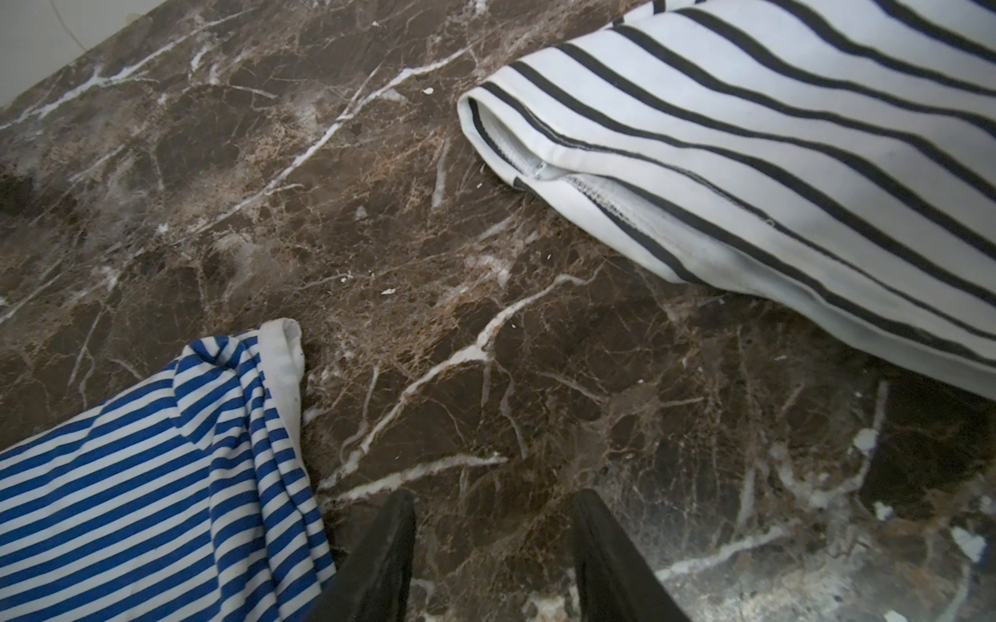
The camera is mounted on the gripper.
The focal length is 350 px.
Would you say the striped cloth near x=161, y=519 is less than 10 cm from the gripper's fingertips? No
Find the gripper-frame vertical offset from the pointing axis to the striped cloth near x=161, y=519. Down: 6.3 cm
